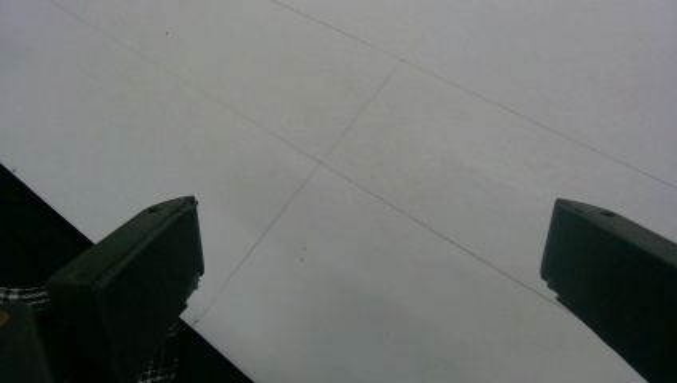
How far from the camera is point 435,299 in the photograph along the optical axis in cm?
17.1

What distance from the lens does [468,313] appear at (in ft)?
0.550

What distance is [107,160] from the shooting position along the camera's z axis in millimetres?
211

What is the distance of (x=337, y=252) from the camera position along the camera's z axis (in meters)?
0.182

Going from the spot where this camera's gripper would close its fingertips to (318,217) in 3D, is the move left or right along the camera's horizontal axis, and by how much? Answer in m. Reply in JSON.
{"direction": "left", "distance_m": 0.019}

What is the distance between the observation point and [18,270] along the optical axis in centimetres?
18.4

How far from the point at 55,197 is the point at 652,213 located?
334mm

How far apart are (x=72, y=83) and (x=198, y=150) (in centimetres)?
11.3

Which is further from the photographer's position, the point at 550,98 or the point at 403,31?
the point at 403,31

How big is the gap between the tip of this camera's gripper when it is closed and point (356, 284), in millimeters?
75

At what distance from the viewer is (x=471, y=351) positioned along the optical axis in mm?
161

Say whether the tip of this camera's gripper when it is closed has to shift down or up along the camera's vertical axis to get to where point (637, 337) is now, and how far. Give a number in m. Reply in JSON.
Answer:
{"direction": "down", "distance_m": 0.021}

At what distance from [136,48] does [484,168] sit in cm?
25.0

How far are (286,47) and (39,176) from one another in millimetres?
175

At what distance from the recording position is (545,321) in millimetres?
165

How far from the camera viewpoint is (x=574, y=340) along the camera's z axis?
161 millimetres

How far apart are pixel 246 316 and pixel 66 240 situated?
0.114 m

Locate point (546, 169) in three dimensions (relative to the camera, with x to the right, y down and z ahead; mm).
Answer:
(118, -12, 195)

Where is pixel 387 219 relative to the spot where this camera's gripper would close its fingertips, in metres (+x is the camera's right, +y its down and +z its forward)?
(0.018, 0.009, 0.076)

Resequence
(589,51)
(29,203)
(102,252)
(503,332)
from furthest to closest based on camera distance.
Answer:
(589,51) > (29,203) > (503,332) > (102,252)

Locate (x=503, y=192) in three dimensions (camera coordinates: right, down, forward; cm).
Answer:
(9.1, 0.1, 19.1)

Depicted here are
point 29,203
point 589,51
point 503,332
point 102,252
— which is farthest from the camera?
point 589,51

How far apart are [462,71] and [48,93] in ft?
0.912

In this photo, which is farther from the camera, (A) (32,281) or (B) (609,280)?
(A) (32,281)

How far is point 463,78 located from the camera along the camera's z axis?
22.2 centimetres

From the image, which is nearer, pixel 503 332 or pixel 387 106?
pixel 503 332

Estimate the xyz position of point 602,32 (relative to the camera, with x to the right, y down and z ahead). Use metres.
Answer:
(0.179, -0.107, 0.232)
